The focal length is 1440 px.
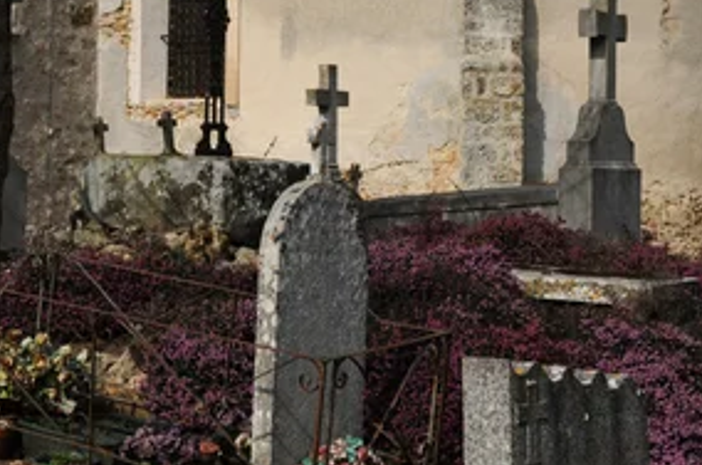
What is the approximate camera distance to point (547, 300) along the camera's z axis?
947cm

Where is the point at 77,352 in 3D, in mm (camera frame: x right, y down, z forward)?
(-1565, 687, 8252)

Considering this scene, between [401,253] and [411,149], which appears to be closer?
[401,253]

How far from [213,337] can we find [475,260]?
3.55m

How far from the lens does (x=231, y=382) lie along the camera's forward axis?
737 centimetres

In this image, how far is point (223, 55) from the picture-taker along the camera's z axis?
1655 centimetres

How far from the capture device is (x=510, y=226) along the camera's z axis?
1174 cm

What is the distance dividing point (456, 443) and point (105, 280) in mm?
3134

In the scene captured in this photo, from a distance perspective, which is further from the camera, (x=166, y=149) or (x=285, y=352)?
(x=166, y=149)

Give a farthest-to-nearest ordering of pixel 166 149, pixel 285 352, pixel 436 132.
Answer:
pixel 436 132, pixel 166 149, pixel 285 352

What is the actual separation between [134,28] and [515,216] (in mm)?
6527

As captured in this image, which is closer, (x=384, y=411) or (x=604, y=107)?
(x=384, y=411)

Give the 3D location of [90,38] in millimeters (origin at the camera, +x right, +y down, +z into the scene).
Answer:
(-3150, -2343, 17236)

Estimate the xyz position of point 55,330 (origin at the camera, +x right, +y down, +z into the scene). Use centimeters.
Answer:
(-181, 60, 882)

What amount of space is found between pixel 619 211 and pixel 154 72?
6321 millimetres

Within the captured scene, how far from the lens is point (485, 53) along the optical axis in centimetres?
1525

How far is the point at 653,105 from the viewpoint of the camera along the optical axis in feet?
52.3

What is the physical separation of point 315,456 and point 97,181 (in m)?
5.26

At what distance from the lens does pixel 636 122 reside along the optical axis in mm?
15891

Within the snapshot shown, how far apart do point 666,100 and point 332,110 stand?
13.9 feet

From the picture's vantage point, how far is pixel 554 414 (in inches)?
207

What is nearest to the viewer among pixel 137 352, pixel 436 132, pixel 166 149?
pixel 137 352

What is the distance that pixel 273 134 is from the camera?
15810 mm
